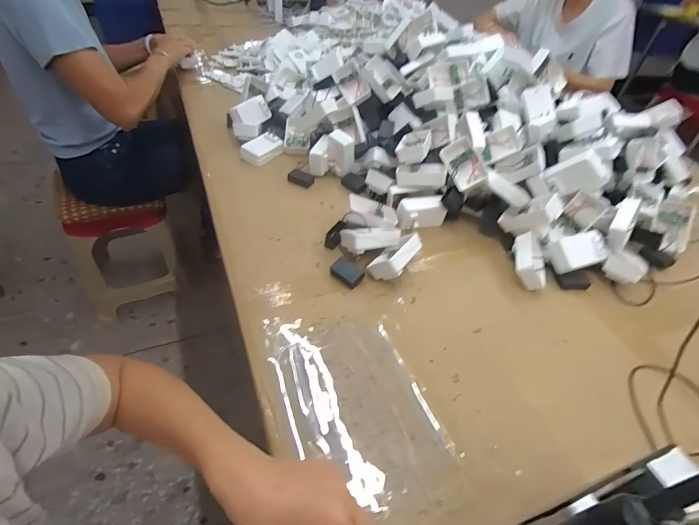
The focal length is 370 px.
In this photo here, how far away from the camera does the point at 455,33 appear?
0.927m

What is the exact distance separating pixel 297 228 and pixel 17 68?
0.751 m

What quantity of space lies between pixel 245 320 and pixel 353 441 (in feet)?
0.695

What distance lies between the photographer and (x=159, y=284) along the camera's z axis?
1.331 m

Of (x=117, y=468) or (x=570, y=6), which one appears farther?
(x=570, y=6)

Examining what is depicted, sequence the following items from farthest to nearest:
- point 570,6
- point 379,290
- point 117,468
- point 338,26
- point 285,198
point 570,6
point 338,26
point 117,468
point 285,198
point 379,290

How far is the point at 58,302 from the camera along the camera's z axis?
1358 mm

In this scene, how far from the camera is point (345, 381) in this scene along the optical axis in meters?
0.462

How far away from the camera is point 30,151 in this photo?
64.87 inches

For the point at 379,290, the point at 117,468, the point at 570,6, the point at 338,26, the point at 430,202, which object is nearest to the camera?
the point at 379,290

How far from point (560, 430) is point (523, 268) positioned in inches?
9.28

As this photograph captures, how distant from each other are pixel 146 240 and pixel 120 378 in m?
1.403

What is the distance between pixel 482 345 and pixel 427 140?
37.1 centimetres

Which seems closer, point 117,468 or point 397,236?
point 397,236

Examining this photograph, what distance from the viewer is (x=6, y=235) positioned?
1.647 meters

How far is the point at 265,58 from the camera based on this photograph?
1.137 metres

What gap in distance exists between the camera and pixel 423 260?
61.9 centimetres

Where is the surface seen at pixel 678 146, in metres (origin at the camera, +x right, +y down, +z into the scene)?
(0.761, -0.269, 0.863)

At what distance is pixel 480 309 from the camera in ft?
1.868

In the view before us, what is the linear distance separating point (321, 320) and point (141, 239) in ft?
4.588

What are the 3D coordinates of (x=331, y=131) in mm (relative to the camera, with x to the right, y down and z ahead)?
(-36, -267, 758)

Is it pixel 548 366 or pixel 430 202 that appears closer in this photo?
pixel 548 366

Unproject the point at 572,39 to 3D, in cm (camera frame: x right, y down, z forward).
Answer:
(83.3, -83.3, 139.6)
